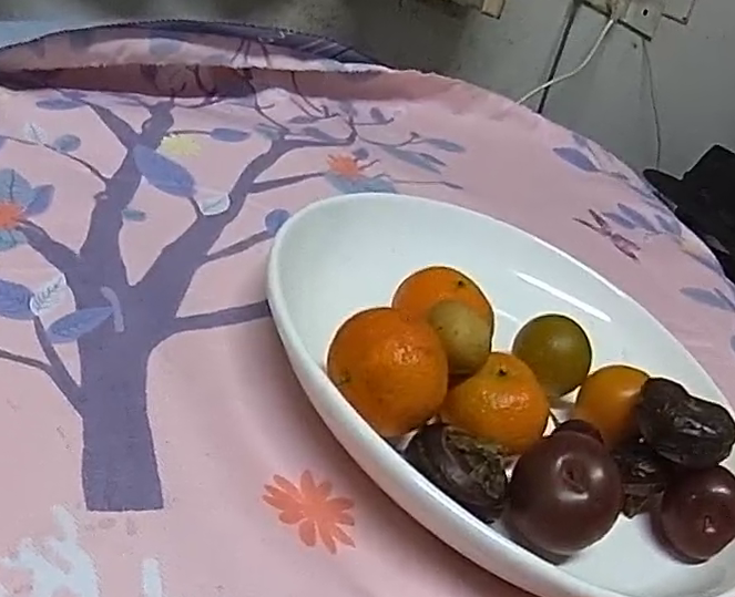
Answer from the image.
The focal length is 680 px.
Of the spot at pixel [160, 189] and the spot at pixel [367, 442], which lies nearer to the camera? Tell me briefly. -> Looks like the spot at pixel [367, 442].
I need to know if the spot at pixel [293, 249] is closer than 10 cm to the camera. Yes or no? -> No
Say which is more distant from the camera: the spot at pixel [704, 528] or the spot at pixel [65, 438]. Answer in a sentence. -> The spot at pixel [704, 528] is further away.
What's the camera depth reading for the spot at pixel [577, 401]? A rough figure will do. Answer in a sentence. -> That's 29 cm.
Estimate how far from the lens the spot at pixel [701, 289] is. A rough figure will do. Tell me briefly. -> Estimated at 54 cm.
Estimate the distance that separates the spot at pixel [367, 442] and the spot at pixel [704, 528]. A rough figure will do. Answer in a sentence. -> That's roughly 15 cm.
